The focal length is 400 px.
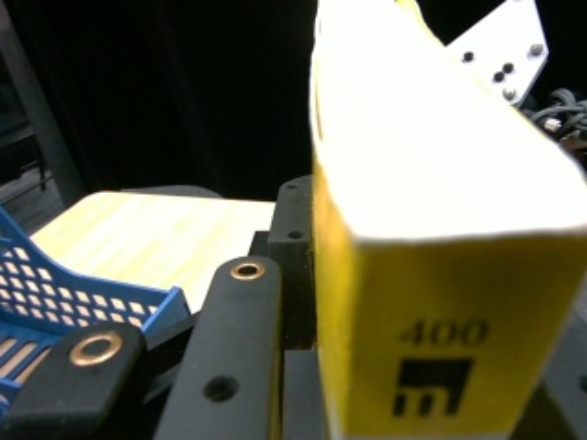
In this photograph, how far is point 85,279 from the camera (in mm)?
305

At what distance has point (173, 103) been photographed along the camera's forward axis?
133.1 cm

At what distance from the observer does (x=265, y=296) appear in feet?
0.233

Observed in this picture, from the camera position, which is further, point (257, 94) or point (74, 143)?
point (74, 143)

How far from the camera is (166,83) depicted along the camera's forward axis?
4.250 ft

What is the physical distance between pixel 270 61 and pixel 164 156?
23.63 inches

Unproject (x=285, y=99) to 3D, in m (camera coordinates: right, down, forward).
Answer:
(-0.021, -0.345, 1.151)

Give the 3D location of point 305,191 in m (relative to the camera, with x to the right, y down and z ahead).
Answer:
(0.004, -0.008, 0.114)

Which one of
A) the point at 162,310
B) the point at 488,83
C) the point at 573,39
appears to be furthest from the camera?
the point at 573,39

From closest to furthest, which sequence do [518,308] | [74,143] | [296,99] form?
[518,308] < [296,99] < [74,143]

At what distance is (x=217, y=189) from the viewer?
1.457 meters

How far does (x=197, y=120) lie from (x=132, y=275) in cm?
96.2

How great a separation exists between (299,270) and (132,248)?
44.1cm

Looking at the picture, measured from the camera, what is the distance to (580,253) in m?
0.035

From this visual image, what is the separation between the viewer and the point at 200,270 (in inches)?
17.20

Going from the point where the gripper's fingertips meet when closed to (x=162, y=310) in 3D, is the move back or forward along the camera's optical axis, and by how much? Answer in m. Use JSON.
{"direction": "forward", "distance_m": 0.147}

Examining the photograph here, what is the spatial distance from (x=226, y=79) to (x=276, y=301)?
3.991 ft

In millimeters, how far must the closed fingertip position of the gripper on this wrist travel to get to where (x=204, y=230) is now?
412

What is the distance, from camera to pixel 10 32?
46.41 inches

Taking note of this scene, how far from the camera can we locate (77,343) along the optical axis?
0.064 metres

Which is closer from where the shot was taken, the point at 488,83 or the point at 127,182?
the point at 488,83

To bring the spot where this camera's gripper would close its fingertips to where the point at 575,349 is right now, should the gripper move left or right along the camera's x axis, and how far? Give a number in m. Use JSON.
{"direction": "right", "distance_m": 0.021}

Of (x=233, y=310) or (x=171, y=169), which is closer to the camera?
(x=233, y=310)

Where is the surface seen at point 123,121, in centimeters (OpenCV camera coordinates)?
(-59.1, -34.4, 144.6)

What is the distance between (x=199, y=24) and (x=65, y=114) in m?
0.545

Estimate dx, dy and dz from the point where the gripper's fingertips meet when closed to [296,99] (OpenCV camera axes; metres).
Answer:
(-0.009, -0.344, 1.027)

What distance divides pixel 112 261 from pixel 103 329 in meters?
0.441
